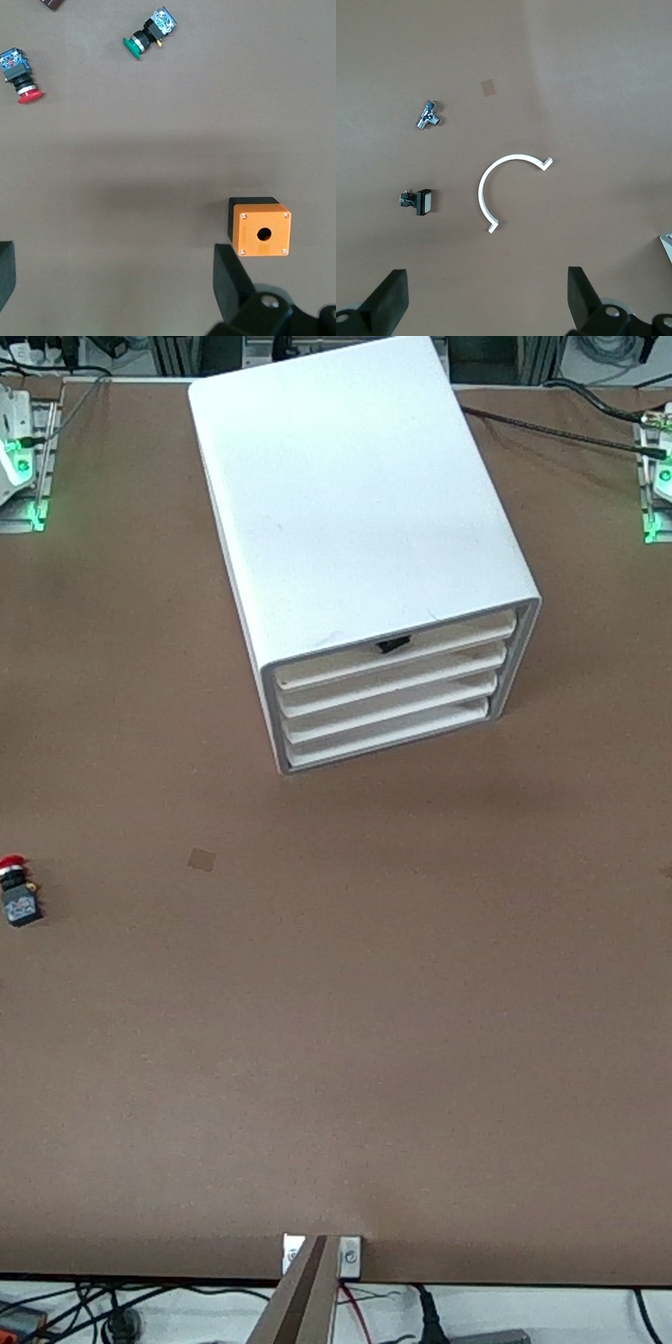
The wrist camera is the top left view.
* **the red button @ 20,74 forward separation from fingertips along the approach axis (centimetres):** 36
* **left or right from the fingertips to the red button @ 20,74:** left
